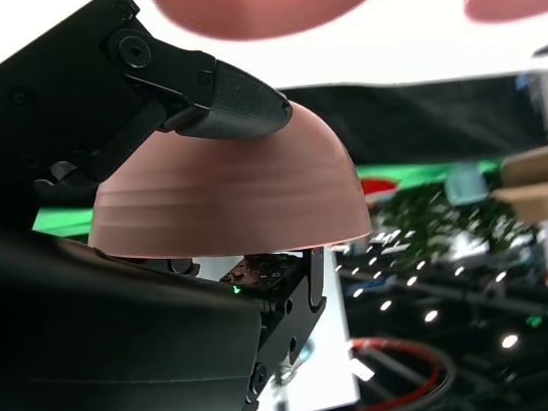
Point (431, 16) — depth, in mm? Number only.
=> 374
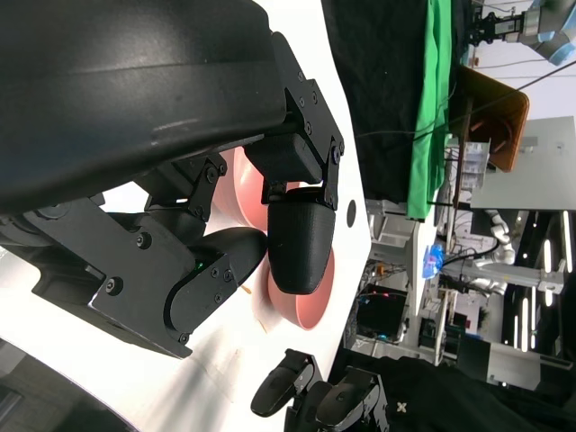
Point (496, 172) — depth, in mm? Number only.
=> 1374
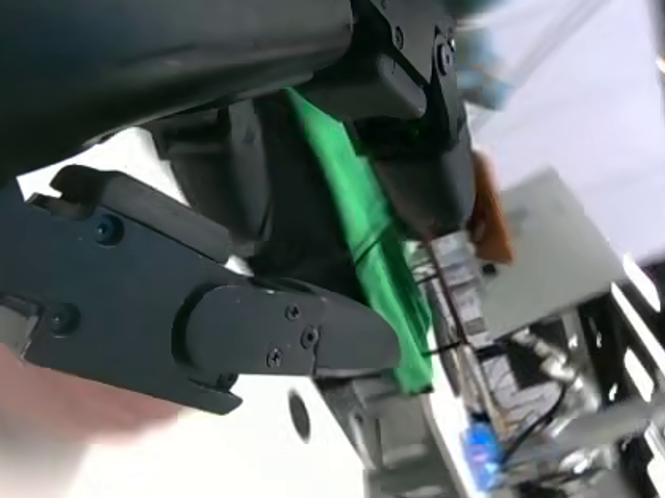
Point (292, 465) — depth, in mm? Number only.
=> 637
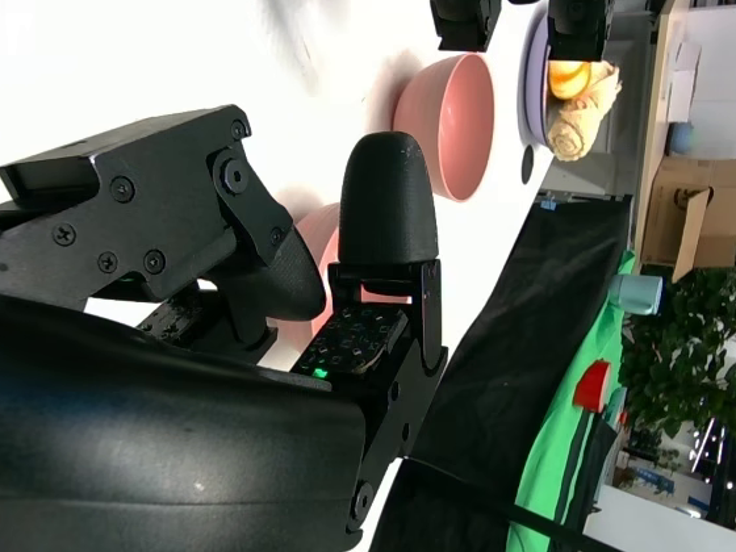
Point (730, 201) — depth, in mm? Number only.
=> 1583
